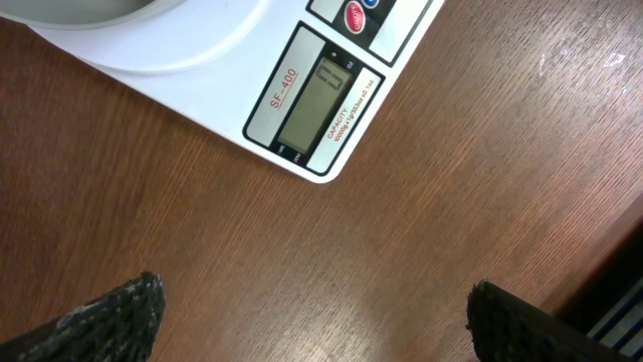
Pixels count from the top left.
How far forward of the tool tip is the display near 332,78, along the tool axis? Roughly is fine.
0.11 meters
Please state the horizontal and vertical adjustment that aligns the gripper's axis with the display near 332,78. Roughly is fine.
right by 0.01 meters and up by 0.04 meters
